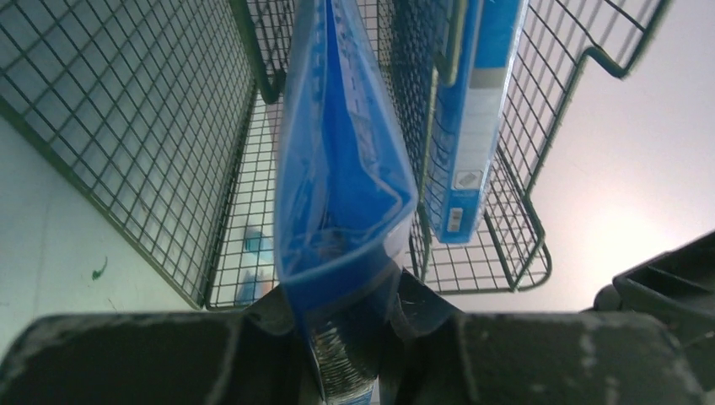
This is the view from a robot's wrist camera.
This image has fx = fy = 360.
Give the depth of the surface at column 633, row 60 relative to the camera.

That's 11.9 centimetres.

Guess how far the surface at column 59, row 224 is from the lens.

Maybe 14.0 centimetres.

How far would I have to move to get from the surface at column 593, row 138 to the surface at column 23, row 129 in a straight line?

Close to 66.0 centimetres.

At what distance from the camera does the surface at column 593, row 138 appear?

The camera is 56.6 centimetres from the surface at column 593, row 138.

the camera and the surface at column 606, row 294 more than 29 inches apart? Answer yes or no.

No.

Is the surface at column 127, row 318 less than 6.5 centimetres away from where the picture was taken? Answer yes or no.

Yes.

